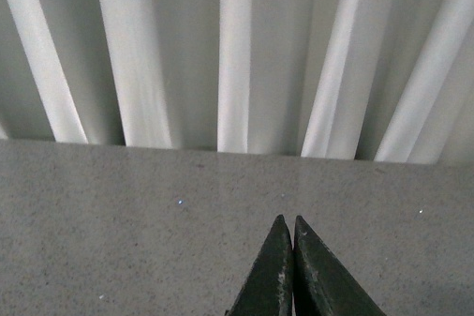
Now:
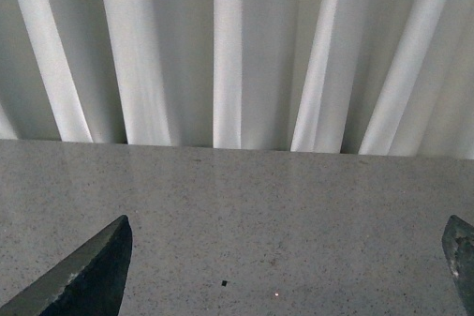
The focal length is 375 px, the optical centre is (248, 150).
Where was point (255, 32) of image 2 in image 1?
[265, 28]
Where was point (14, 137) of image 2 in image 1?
[4, 136]
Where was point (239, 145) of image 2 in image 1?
[245, 149]
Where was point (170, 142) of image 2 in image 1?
[170, 145]
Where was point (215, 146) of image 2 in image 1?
[220, 150]
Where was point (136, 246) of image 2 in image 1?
[131, 266]
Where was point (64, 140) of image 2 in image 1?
[57, 140]
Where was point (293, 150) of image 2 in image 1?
[304, 155]
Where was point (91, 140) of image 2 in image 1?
[86, 141]
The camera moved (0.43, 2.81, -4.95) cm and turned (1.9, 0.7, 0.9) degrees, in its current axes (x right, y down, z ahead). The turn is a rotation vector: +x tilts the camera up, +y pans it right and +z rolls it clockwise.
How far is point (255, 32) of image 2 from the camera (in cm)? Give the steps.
In image 1: (265, 28)
Lens distortion: small
With the camera's turn undone = (265, 28) rotated by (-1.9, -0.7, -0.9) degrees = (258, 41)
Disparity in y = 41 - 32 = 9 px, too small to triangulate
Depth by eye ≈ 53.8 cm
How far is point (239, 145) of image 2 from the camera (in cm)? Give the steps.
In image 1: (245, 149)
Lens distortion: small
With the camera's turn undone = (245, 149) rotated by (-1.9, -0.7, -0.9) degrees = (240, 162)
Disparity in y = 162 - 145 = 17 px
Pixels from centre = 162 - 150 = 12 px
Depth = (focal length · move down - pixels from centre · move ahead) / disparity = (375 · 2.81 - 12 · (-4.95)) / 17 = (1053.75 - (-59.4)) / 17 = 1113.15 / 17 = 65.5 cm
